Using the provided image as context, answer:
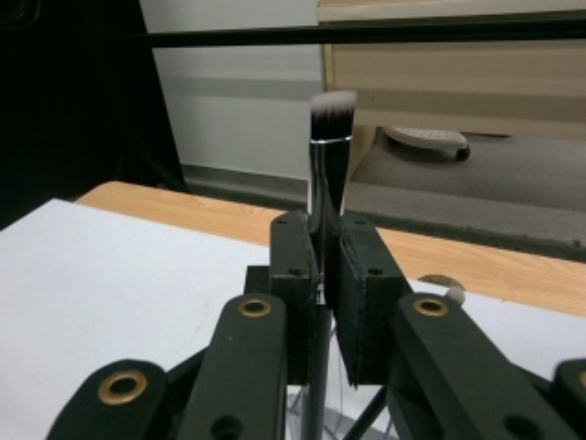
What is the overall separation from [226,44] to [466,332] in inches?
47.10

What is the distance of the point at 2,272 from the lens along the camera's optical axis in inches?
17.86

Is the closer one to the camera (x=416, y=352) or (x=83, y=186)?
(x=416, y=352)

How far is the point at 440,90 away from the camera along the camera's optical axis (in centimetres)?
127.7

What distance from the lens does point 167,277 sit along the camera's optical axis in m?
0.42

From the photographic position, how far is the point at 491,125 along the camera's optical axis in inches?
50.13

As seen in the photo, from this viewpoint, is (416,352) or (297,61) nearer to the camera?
(416,352)

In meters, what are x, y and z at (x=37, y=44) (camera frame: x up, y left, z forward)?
(0.551, 0.804, 1.223)

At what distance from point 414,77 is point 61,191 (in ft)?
4.13

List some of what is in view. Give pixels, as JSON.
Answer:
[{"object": "makeup brush", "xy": [330, 156]}]

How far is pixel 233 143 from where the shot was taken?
1688 millimetres

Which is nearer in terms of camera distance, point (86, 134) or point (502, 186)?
point (86, 134)

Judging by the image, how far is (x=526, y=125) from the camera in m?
1.23

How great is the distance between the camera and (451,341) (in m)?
0.06

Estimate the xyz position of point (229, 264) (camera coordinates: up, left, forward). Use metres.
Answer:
(-0.048, 0.067, 0.423)

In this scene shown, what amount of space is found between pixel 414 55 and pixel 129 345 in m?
1.22

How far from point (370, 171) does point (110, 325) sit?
155.5 cm

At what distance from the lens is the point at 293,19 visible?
49.87 inches
